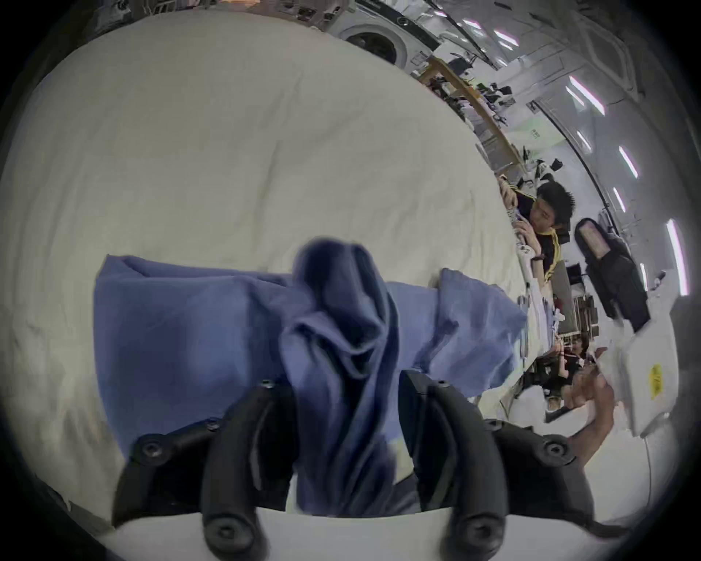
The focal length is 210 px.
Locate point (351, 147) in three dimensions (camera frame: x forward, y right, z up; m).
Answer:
(0.214, 0.000, 0.158)

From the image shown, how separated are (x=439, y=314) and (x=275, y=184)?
207 millimetres

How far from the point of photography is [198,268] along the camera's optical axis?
0.113 metres

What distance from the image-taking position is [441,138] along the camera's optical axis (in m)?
0.420

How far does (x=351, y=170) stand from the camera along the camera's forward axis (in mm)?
205

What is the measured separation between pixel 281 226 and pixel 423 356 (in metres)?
0.176

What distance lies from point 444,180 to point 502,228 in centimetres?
32.1

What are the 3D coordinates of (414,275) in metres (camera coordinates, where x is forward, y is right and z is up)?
(0.223, 0.070, 0.006)

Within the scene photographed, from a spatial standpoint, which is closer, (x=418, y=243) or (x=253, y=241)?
(x=253, y=241)

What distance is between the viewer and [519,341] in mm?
386

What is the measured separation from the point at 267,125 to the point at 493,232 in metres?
0.517

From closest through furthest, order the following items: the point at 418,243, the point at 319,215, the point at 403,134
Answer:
1. the point at 319,215
2. the point at 418,243
3. the point at 403,134

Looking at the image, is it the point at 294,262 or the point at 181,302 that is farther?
the point at 294,262

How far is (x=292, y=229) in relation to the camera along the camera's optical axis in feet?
0.511

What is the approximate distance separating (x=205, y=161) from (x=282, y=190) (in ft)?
0.239

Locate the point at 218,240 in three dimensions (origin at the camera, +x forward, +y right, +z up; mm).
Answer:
(123, -91, 28)

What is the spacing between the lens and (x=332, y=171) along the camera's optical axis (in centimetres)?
19.0

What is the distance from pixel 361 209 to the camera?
0.199m

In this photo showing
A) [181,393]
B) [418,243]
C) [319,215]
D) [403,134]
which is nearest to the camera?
[181,393]

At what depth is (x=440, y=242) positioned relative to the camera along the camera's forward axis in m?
0.268

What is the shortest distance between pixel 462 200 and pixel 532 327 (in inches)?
17.82

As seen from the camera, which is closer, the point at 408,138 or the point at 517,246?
the point at 408,138

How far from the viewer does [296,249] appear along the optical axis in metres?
0.155
